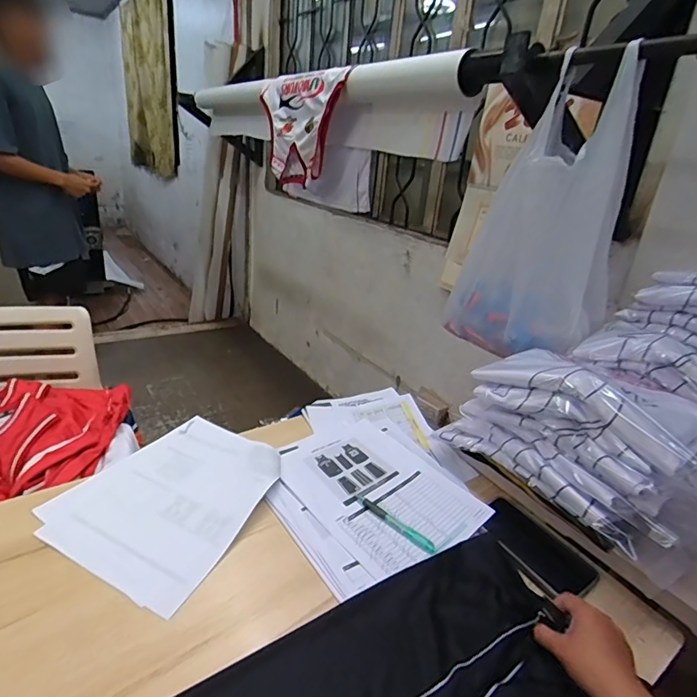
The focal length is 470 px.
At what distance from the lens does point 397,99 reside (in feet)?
4.016

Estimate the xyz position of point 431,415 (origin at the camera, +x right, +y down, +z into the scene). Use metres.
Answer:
(0.306, 0.247, 1.729)

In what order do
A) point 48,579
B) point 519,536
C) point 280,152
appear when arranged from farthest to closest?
point 280,152
point 519,536
point 48,579

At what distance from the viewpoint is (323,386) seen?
8.057 ft

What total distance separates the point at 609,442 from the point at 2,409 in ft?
3.311

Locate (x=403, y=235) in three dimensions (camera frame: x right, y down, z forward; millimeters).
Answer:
(212, -434, 1784)

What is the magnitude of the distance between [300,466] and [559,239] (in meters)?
0.614

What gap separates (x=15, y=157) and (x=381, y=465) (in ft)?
5.665

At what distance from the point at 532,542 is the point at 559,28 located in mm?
1326

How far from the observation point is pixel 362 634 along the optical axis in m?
0.520

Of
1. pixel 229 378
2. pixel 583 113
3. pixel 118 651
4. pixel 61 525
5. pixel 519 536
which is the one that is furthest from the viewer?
pixel 229 378

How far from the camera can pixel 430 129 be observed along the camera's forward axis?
118.1cm

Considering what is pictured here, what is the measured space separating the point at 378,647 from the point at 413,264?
138.8 centimetres

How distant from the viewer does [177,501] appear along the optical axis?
0.649 metres

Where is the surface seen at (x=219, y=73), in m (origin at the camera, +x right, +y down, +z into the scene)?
(-0.697, -1.481, 2.513)

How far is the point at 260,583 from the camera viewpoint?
1.845 ft

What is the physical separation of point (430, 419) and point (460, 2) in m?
1.406

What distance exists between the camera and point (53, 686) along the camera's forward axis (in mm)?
442

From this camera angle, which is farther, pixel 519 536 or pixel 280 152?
pixel 280 152

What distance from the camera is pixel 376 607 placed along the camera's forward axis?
0.546 m

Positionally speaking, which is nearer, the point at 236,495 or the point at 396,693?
the point at 396,693

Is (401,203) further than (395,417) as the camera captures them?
Yes

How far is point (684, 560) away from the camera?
1.880 ft
